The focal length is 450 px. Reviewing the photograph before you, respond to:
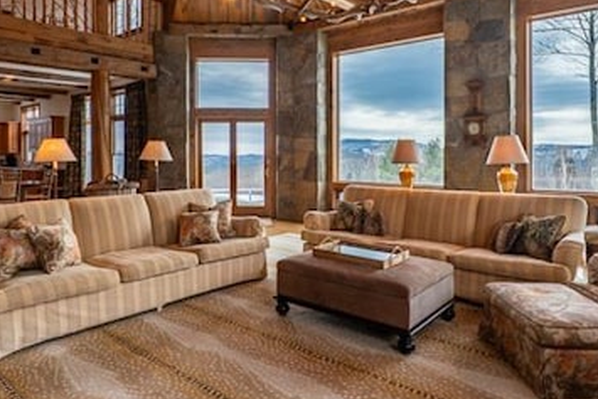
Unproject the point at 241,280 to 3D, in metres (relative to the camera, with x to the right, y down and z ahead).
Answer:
(-0.56, 0.76, 4.47)

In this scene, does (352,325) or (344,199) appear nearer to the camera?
(352,325)

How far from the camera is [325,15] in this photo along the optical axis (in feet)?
12.4

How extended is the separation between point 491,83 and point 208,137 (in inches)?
194

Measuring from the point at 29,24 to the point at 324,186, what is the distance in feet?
17.3

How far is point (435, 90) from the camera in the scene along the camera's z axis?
6885 millimetres

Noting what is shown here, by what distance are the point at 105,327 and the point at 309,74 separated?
5704 mm

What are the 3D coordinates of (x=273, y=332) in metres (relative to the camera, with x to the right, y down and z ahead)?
(-0.19, 0.94, 3.38)

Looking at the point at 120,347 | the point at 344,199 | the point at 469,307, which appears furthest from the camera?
the point at 344,199

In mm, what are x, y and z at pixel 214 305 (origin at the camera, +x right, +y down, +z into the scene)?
(-718, 881, 3931)

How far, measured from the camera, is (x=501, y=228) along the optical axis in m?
4.15

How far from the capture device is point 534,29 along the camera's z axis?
19.3 feet

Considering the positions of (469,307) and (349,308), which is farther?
(469,307)

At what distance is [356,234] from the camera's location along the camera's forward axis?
15.7 feet

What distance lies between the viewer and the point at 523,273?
3.67m

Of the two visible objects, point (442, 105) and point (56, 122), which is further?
point (56, 122)

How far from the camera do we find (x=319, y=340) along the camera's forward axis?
325 cm

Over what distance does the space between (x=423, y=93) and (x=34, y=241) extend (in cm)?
570

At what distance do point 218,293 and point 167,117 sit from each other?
188 inches

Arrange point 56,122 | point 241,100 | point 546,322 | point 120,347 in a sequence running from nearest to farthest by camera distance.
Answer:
point 546,322 → point 120,347 → point 241,100 → point 56,122

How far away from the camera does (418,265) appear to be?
11.3 ft

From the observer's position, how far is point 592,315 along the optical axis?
99.0 inches

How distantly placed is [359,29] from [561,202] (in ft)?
15.4
